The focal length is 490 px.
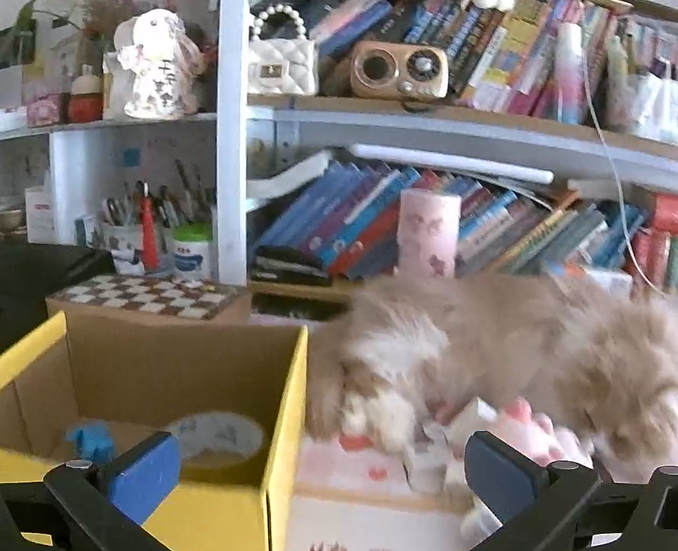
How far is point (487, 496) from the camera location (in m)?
0.112

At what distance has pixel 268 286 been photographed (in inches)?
30.00

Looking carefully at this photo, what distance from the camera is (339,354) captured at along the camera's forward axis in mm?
515

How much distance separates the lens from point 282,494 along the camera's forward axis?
0.280 metres

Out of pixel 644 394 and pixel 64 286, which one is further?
pixel 64 286

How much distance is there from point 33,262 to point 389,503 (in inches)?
29.73

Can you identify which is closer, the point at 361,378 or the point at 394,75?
the point at 361,378

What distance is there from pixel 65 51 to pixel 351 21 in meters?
0.727

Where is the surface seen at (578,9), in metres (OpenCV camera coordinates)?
(0.367, -0.415, 0.613)

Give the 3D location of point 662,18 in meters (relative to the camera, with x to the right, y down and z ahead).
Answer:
(0.528, -0.434, 0.597)

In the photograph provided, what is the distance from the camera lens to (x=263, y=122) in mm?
885

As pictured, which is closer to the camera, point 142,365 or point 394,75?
point 142,365

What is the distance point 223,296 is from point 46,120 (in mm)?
554

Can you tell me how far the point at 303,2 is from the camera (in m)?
0.667

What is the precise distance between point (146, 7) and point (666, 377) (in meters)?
1.036

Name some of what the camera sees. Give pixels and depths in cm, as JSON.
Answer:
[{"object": "yellow cardboard box", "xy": [233, 515], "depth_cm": 21.3}, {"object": "fluffy tan cat", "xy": [503, 344], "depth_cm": 49.8}, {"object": "pink plush toy", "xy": [529, 423], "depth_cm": 35.8}]

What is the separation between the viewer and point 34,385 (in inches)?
14.03

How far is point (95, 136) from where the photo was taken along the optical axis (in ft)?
3.066
